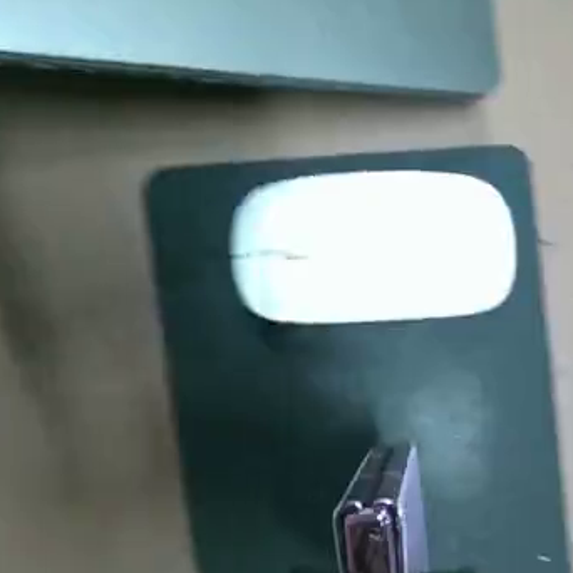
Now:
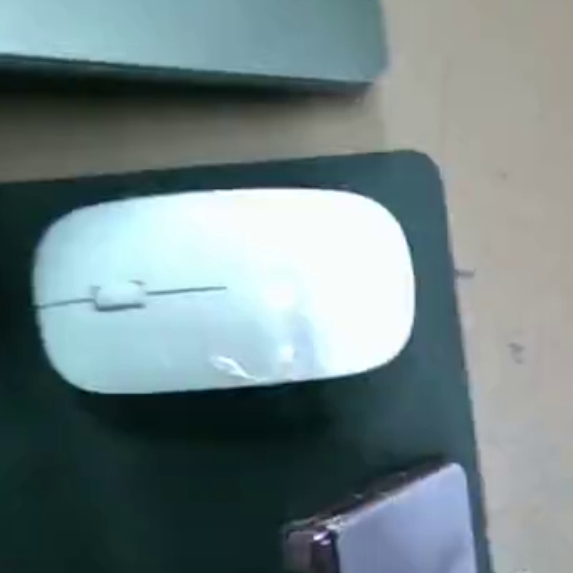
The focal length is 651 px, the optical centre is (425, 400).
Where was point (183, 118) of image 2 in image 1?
[341, 117]
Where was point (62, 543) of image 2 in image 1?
[243, 437]
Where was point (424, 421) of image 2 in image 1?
[514, 355]
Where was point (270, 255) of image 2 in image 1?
[414, 221]
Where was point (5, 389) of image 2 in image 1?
[206, 318]
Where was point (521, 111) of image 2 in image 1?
out of view
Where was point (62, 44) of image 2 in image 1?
[295, 67]
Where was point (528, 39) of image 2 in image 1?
out of view
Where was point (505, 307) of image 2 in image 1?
out of view
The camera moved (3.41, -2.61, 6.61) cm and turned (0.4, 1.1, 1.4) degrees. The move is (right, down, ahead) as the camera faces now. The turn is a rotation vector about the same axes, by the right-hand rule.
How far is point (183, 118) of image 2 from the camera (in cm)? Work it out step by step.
Match in image 1: (341, 117)
Lens distortion: small
Without the rotation = (341, 117) rotated by (-0.4, -1.1, -1.4) degrees = (322, 124)
Parallax in x = 322 - 183 = 139 px
Pixels from centre = 322 - 425 = -103 px
Depth = (focal length · move right - pixels from centre · move ahead) / parallax = (651 · 3.41 - (-103) · 6.61) / 139 = (2219.91 - (-680.83)) / 139 = 2900.74 / 139 = 20.9 cm
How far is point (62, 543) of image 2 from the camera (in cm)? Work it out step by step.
Match in image 1: (243, 437)
Lens distortion: small
Without the rotation = (243, 437) rotated by (-0.4, -1.1, -1.4) degrees = (230, 446)
Parallax in x = 230 - 62 = 168 px
Pixels from centre = 230 - 425 = -195 px
Depth = (focal length · move right - pixels from centre · move ahead) / parallax = (651 · 3.41 - (-195) · 6.61) / 168 = (2219.91 - (-1288.95)) / 168 = 3508.86 / 168 = 20.9 cm
